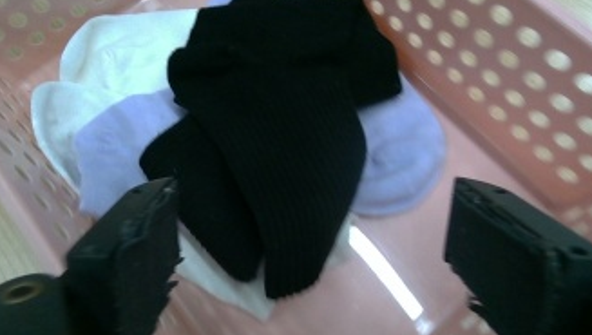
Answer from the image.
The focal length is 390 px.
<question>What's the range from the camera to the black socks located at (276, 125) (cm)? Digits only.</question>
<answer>18.7</answer>
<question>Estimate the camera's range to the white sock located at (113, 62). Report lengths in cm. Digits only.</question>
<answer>23.8</answer>
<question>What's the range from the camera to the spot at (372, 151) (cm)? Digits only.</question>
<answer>22.1</answer>
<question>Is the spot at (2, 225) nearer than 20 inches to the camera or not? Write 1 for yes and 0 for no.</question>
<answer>1</answer>
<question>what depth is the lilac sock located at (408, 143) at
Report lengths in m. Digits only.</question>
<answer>0.219</answer>
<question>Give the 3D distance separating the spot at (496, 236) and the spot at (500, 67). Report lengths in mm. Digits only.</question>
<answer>142</answer>
